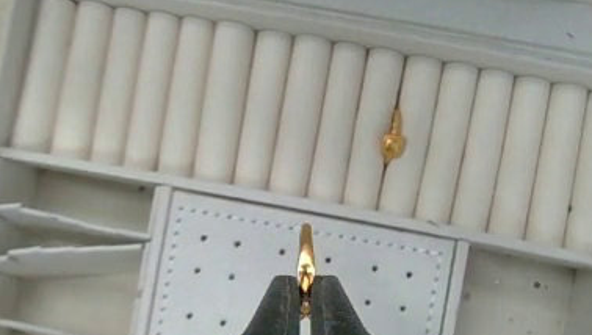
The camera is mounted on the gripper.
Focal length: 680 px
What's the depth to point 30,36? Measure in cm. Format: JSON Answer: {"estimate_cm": 25.3}
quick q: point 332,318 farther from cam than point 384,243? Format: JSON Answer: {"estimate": false}
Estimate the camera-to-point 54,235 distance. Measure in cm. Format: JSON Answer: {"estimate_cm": 25.1}
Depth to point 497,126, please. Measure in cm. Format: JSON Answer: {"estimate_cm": 24.3}
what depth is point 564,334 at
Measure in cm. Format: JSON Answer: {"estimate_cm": 25.4}
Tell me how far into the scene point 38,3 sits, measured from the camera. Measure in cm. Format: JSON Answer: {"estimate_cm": 25.5}
